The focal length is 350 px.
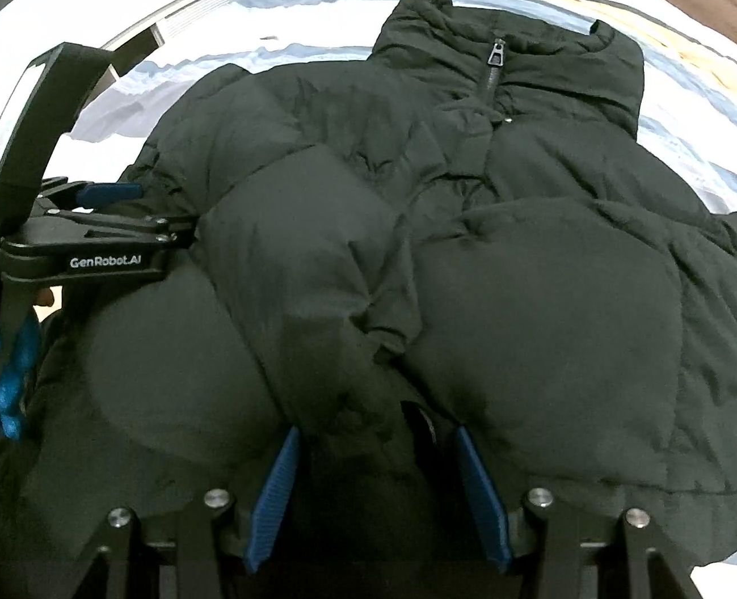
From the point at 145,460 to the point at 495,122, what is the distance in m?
0.297

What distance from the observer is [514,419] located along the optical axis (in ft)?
0.327

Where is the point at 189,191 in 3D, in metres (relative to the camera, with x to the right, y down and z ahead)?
(-0.114, -0.072, 0.196)

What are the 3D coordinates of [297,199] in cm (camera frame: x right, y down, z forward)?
(-3.0, -4.2, 14.1)

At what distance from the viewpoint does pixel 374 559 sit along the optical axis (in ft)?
0.286

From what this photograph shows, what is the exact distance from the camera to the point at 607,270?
104 millimetres

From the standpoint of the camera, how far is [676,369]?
8.6 cm

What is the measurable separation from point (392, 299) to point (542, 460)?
2.95 inches

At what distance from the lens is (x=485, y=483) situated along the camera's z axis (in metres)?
0.075

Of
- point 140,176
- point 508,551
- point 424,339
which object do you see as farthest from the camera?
point 140,176

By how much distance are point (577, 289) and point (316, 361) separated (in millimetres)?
91

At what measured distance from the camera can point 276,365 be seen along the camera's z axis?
0.386ft

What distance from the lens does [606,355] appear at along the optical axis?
0.095m

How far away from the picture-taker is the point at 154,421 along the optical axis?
11.2cm

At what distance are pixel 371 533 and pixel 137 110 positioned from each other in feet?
2.143

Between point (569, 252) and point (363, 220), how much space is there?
0.079 meters

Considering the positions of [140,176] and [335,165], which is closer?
[335,165]

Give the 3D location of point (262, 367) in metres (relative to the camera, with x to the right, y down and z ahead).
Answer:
(-0.039, 0.024, 0.123)

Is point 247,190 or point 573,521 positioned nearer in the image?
point 573,521

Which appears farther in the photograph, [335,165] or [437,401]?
[335,165]

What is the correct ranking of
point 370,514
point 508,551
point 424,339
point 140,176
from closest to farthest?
point 508,551, point 370,514, point 424,339, point 140,176

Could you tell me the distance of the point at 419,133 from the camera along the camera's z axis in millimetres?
230

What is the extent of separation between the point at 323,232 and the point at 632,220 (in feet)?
0.412
